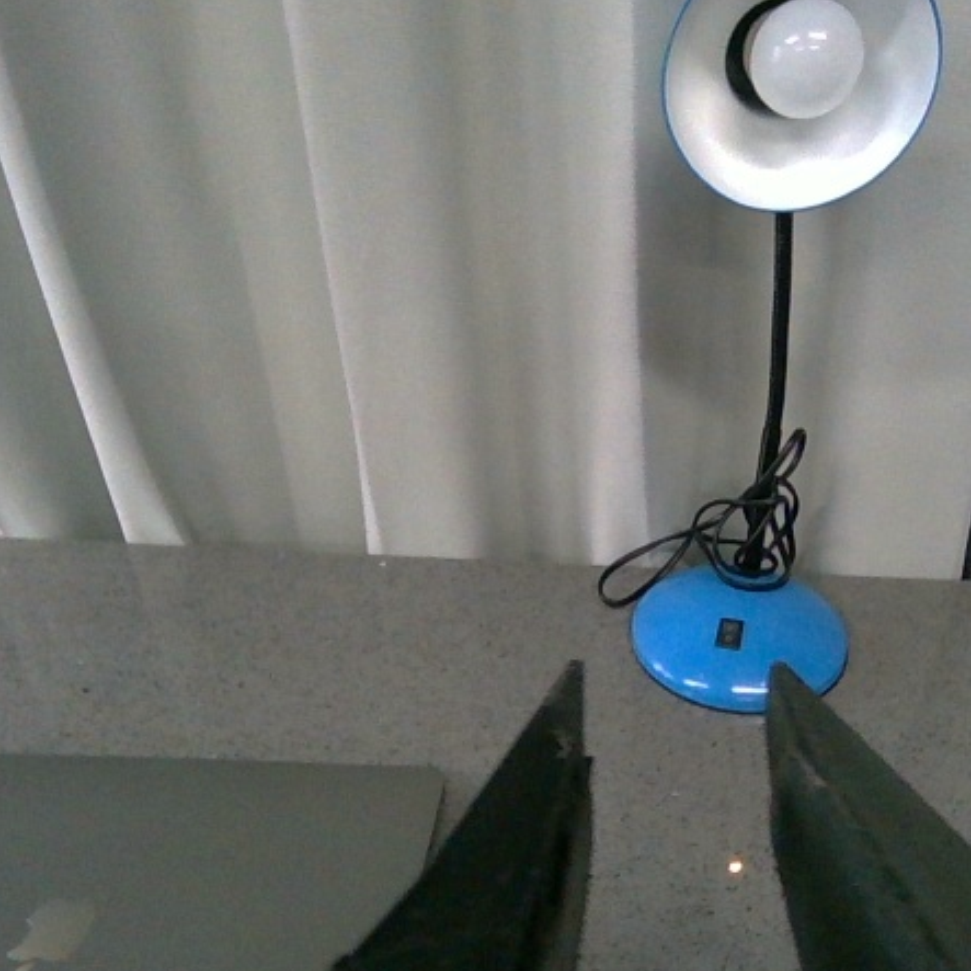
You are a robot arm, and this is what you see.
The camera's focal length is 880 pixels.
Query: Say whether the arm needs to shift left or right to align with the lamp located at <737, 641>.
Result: right
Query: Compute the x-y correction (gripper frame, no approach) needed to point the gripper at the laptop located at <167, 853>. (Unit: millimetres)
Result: left by 208 millimetres; down by 287 millimetres
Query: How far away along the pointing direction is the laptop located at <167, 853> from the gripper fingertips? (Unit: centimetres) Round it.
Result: ~19 centimetres
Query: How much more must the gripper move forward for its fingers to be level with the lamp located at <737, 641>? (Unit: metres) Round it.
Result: ~0.33 metres
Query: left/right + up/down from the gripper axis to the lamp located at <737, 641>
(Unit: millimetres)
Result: right by 80 millimetres; down by 268 millimetres
